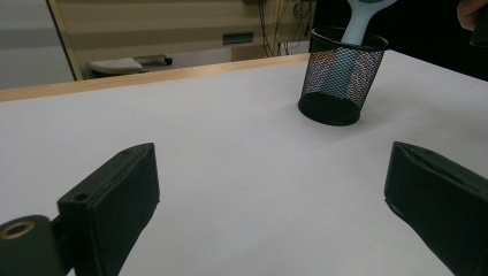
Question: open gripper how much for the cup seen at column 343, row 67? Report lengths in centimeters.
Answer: around 7.6 cm

